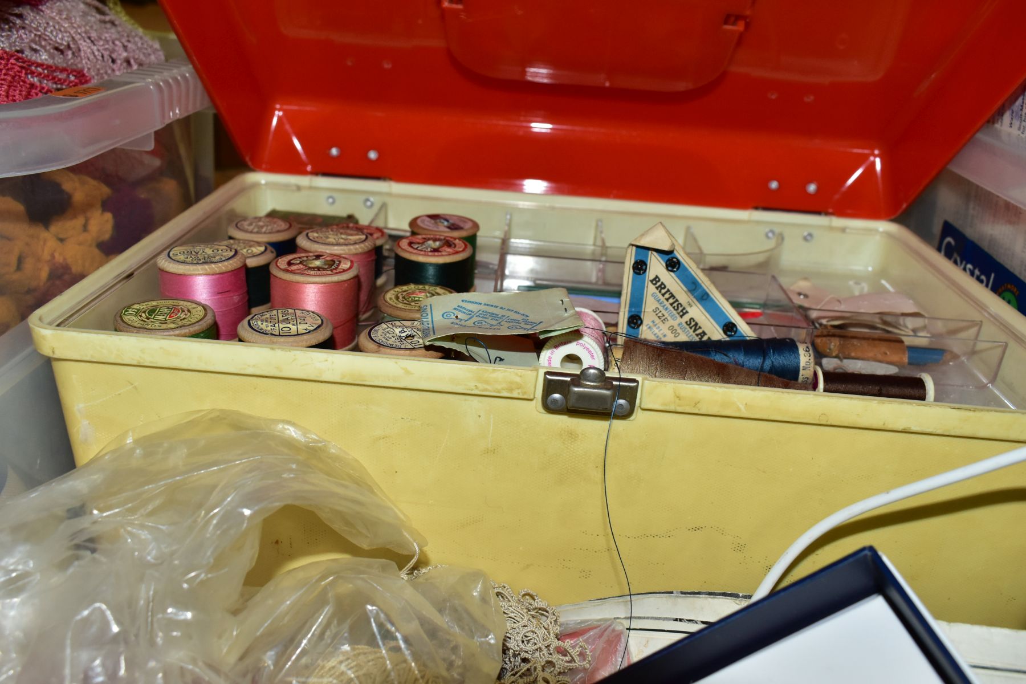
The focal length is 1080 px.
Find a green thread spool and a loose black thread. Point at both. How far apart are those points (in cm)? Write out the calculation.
Green thread spool: pixel (167, 319), depth ≈ 32.9 cm
Loose black thread: pixel (610, 516), depth ≈ 31.8 cm
Gap in the image plane ≈ 14.6 cm
Depth gap = 32.9 - 31.8 = 1.1 cm
Distance = √(gap in the image plane² + depth gap²) = √(14.6² + 1.1²) = 14.6 cm
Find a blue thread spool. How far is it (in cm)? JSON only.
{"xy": [757, 356], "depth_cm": 34.3}
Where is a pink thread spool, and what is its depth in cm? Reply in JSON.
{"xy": [319, 290], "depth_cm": 36.2}
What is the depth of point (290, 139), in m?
0.460
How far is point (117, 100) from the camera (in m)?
0.364
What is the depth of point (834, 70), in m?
0.409
